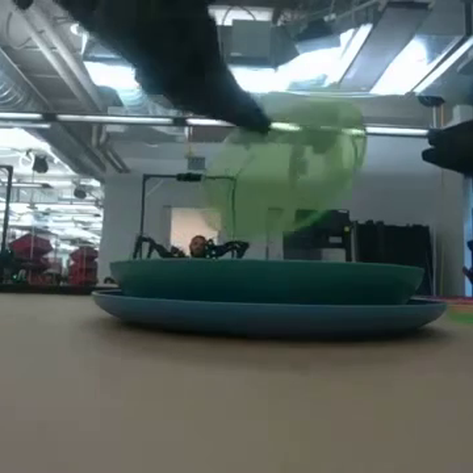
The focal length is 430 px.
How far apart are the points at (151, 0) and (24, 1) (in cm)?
17.1
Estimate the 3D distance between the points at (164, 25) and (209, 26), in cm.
3.1
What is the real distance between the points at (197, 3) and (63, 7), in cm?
9.5
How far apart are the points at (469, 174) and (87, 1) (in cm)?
39.9
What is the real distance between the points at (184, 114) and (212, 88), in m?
0.103
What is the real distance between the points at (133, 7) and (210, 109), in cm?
9.1
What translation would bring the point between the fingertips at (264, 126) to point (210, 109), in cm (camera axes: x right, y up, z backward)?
-3.8, 0.9, 1.1
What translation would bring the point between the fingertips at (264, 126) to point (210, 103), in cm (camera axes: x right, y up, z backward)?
-3.7, 1.3, 1.3
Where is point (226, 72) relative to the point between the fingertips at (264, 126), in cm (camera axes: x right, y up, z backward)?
-2.7, 3.2, 1.7
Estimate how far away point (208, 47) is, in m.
0.280
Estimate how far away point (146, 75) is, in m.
0.319
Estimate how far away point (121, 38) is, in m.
0.214
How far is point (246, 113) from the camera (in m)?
0.294
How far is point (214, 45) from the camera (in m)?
0.278
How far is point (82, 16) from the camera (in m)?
0.284
